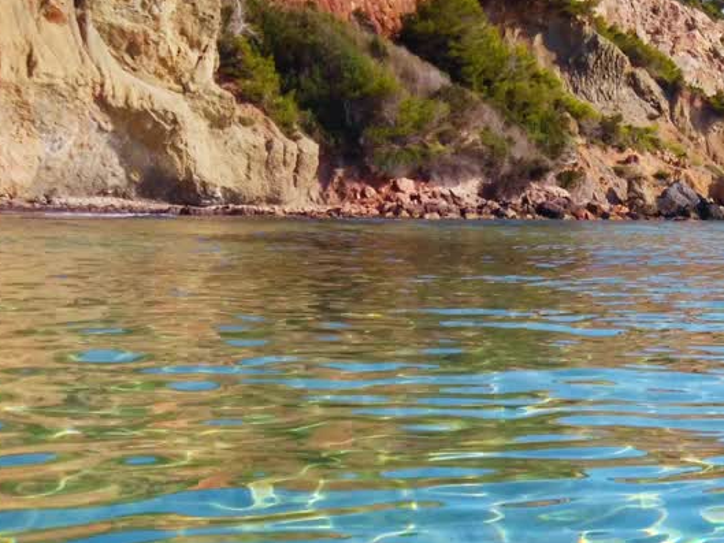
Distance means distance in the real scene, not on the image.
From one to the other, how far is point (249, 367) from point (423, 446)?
7.32 ft

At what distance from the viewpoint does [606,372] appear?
21.8 ft

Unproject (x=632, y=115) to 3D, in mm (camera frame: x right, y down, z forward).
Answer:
(13853, -8021, 61095)

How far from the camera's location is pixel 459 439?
484 cm

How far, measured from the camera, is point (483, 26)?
175 ft

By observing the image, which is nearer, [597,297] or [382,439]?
[382,439]

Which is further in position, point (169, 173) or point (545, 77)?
point (545, 77)

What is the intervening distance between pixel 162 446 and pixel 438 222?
3258cm

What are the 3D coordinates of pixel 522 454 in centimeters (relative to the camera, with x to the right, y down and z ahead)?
(61, 70, 455)

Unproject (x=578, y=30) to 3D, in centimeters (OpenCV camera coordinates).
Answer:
(1085, -1208, 6042)

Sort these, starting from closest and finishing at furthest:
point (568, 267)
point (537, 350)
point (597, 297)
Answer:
point (537, 350), point (597, 297), point (568, 267)

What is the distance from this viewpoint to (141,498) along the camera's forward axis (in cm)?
403

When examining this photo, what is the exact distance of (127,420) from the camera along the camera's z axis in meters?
5.23

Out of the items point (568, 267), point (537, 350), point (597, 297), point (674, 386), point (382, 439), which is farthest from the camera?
point (568, 267)

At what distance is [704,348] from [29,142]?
2504 centimetres

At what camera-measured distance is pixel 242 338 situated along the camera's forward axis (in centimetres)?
805

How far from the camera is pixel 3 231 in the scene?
20030mm

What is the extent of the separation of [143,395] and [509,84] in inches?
1899

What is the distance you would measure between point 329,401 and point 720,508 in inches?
92.6

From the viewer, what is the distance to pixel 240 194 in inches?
1450

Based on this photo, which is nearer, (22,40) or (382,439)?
(382,439)

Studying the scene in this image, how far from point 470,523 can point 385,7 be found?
4956 centimetres

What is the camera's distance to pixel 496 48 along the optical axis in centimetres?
5339
